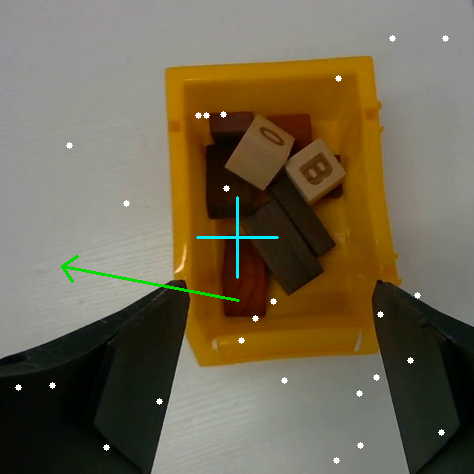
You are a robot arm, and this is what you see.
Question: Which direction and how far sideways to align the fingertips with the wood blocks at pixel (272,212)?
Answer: Left 0.5 centimetres.

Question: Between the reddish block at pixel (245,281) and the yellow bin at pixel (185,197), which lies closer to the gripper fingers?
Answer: The yellow bin.

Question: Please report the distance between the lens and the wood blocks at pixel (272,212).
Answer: Roughly 25.4 centimetres.

